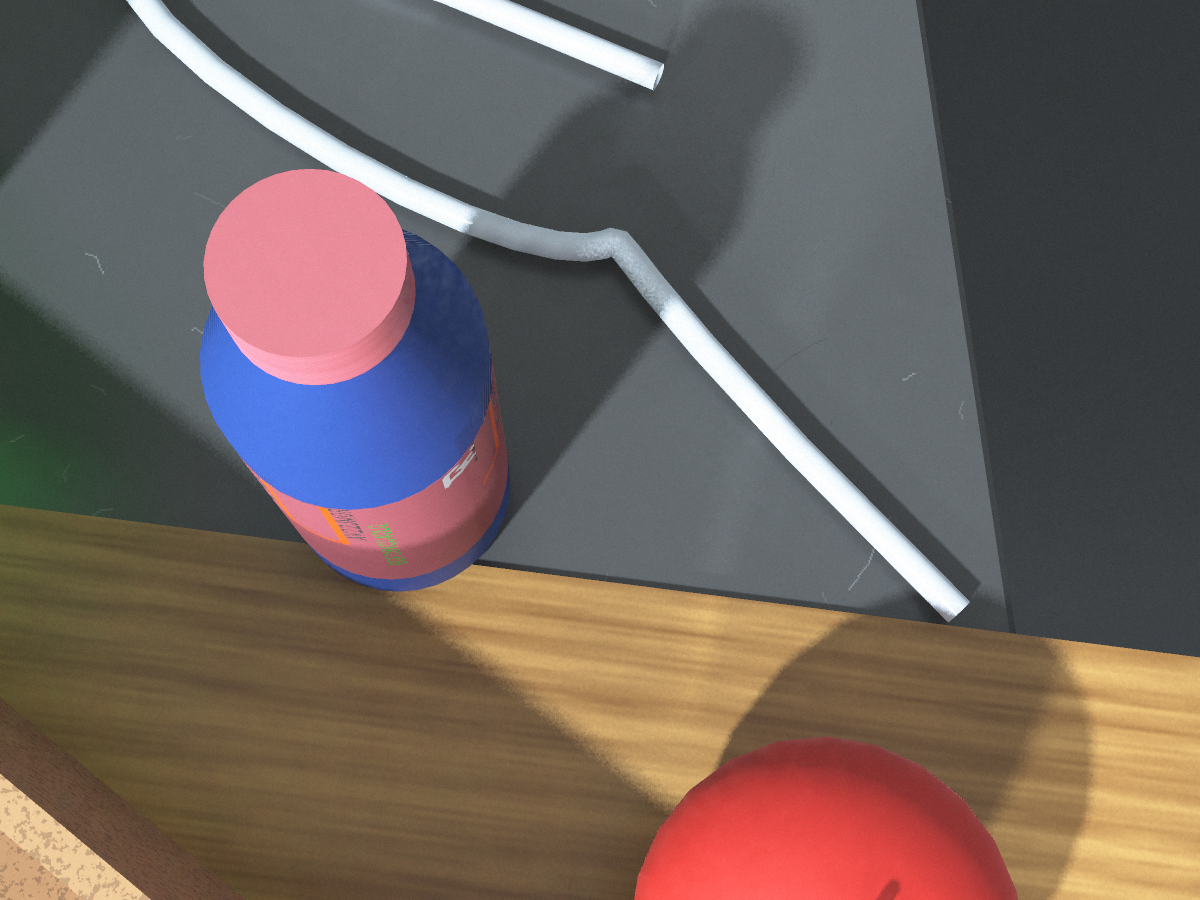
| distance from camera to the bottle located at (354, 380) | 0.244 m. |
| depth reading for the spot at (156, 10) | 0.383 m. |
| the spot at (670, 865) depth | 0.287 m. |
